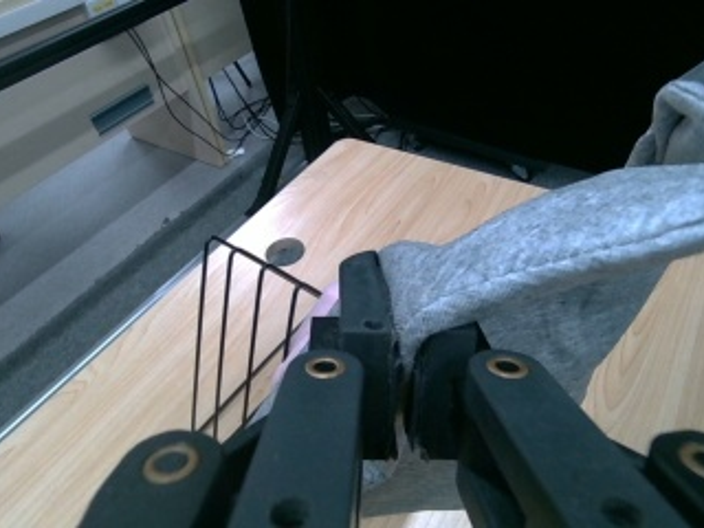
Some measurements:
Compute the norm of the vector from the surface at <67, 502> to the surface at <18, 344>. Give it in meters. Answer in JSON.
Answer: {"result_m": 1.13}
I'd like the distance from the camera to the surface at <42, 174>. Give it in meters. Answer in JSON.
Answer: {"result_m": 1.28}
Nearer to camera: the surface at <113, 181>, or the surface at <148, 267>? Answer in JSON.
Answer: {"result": "surface at <148, 267>"}
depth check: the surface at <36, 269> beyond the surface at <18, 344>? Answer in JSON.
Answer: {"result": true}
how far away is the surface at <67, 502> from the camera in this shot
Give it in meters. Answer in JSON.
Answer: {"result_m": 0.40}
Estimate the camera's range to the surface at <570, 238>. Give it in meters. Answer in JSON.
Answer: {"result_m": 0.09}
